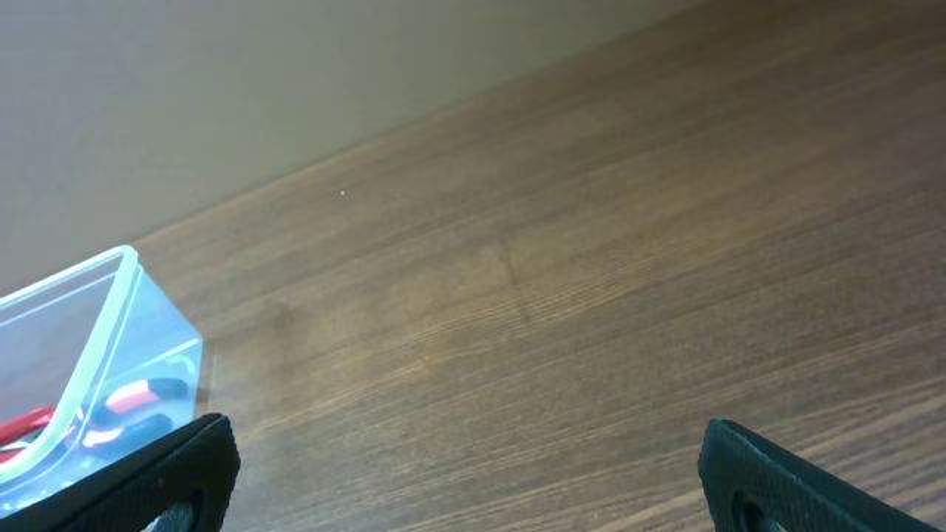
Compared with the fingertips, the container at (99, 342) sits off to the side by 21 cm left.
